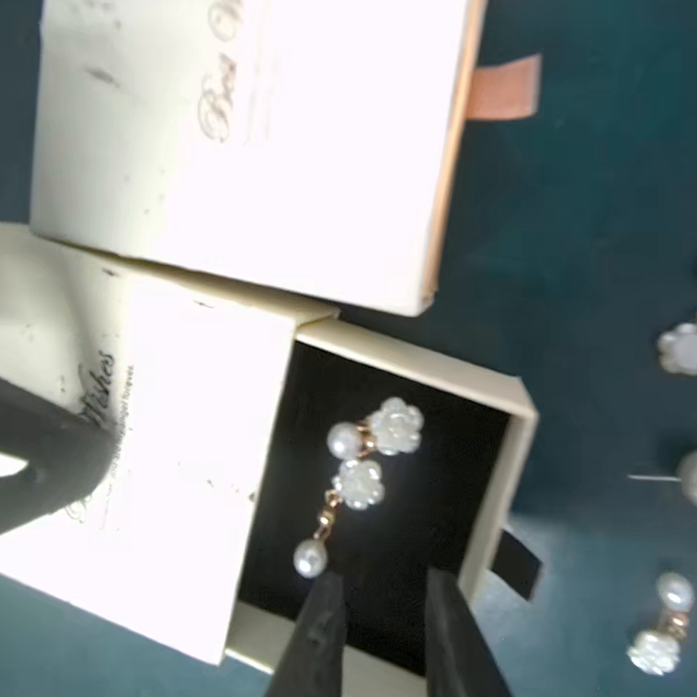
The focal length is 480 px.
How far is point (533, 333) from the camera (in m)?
0.13
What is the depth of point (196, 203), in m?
0.10
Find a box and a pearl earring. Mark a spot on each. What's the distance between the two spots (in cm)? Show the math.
Box: at (258, 46), depth ≈ 9.5 cm
Pearl earring: at (654, 650), depth ≈ 12.7 cm
Difference in the image plane ≈ 16.4 cm
Depth difference = 12.7 - 9.5 = 3.2 cm
Distance = √(difference in the image plane² + depth difference²) = √(16.4² + 3.2²) = 16.7 cm
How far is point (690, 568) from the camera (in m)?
0.13
